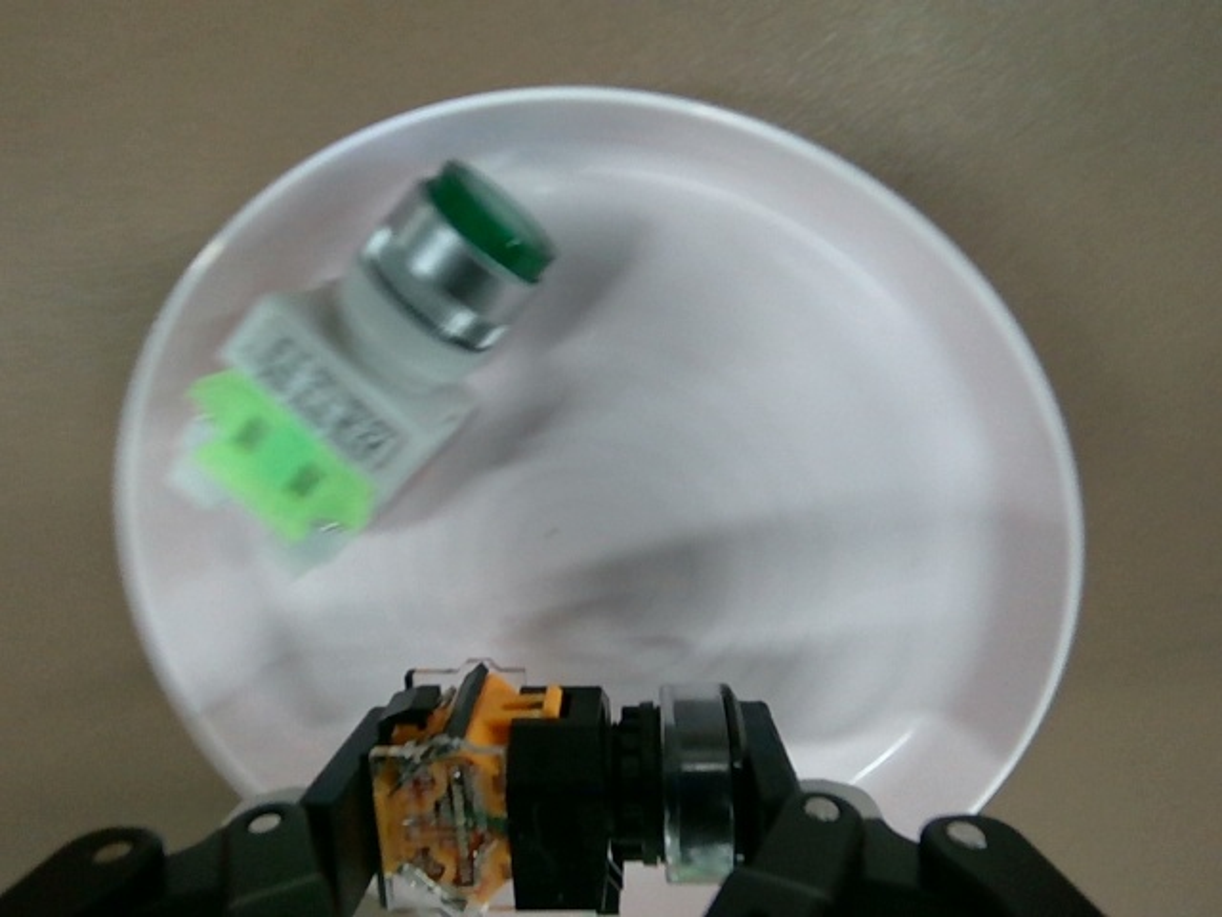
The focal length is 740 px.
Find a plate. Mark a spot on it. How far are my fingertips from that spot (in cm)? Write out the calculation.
Where the fingertips would meet: pixel (566, 730), depth ~ 16.4 cm
Plate: pixel (760, 459), depth ~ 14.8 cm
Forward = object depth - fingertip depth = 14.8 - 16.4 = -1.6 cm
Right of the fingertips ~ 4.0 cm
Down from the fingertips ~ -6.0 cm
Straight-line distance = sqrt(forward**2 + right**2 + down**2) = sqrt((-1.6)**2 + 4.0**2 + (-6.0)**2) = 7.4 cm
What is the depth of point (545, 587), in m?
0.164
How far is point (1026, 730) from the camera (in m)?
0.142
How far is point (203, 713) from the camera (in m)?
0.163
